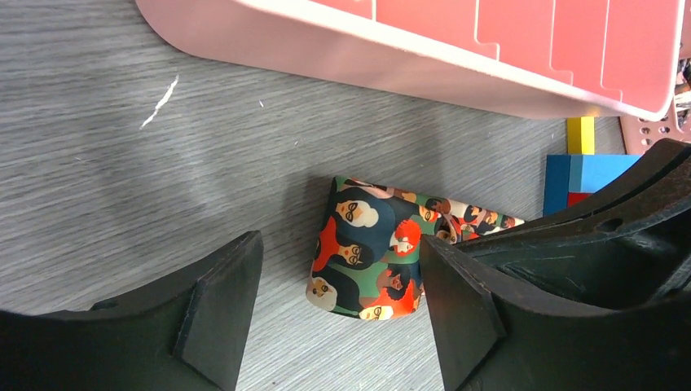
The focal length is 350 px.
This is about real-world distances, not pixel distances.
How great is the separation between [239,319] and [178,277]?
33 mm

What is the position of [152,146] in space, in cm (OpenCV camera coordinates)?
(-7.7, -2.0, 14.0)

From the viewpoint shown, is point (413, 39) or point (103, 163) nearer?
point (413, 39)

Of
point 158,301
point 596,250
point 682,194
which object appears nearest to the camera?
point 158,301

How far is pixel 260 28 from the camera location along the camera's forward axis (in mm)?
95

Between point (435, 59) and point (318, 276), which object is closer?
point (435, 59)

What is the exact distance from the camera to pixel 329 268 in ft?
0.518

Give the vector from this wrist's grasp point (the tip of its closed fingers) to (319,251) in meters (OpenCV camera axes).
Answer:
(-0.009, 0.008, 0.016)

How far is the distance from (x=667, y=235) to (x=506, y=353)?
107 millimetres

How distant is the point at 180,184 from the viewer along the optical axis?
0.483 ft

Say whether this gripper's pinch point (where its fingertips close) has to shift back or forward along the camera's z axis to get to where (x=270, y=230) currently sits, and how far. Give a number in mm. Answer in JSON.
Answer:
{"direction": "forward", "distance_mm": 22}

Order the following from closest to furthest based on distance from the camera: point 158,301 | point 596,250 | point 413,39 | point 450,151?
point 158,301
point 413,39
point 596,250
point 450,151

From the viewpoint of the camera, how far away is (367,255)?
15.5cm

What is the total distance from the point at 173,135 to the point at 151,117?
0.011 metres

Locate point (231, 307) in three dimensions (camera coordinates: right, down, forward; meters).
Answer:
(-0.036, 0.035, 0.111)

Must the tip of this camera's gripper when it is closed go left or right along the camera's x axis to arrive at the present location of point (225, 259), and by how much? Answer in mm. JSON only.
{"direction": "left", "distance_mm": 34}

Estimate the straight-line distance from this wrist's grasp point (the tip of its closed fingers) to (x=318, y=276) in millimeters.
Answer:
23

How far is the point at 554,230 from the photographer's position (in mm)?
151

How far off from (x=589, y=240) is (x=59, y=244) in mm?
200

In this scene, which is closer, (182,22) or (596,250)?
(182,22)

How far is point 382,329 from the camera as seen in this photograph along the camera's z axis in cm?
21.7

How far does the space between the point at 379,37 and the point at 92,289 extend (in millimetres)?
137

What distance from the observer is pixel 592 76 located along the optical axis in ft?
0.678

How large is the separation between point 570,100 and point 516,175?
0.422 ft

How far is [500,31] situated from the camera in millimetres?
191

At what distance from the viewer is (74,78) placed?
0.125 m

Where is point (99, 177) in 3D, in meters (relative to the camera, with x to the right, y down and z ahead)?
(-0.092, -0.007, 0.131)
